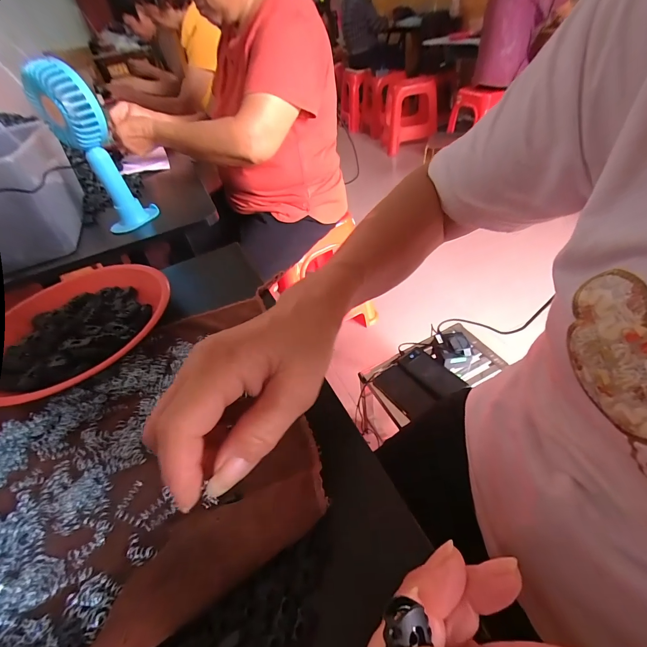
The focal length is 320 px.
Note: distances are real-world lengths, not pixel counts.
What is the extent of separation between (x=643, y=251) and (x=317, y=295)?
0.184 meters

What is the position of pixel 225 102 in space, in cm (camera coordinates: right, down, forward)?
(-27.3, -61.8, 89.4)

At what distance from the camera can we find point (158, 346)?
30.9cm

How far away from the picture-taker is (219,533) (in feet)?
0.593

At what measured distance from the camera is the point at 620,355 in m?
0.183

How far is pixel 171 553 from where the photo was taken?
0.594 feet

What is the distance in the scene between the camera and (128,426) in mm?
251

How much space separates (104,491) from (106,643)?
0.087m

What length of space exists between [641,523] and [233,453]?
250 mm

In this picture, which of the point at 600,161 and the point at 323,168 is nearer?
the point at 600,161

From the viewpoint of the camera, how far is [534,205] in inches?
10.04

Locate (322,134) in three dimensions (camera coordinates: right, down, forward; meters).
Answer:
(-0.003, -0.491, 0.831)

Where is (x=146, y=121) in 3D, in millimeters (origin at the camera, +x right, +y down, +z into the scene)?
(-418, -477, 754)

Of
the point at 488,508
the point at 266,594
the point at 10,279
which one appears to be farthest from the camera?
the point at 10,279

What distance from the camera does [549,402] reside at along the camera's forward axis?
0.254 metres

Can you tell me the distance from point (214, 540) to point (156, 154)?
2.968ft

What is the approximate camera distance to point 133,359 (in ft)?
0.951

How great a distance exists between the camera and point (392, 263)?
0.943 ft

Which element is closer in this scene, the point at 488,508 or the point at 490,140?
the point at 490,140

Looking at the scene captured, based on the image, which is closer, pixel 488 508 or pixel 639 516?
pixel 639 516

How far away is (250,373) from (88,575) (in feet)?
0.524

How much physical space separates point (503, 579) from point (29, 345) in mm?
398

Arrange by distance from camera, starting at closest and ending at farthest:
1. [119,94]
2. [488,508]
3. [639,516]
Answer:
[639,516] < [488,508] < [119,94]
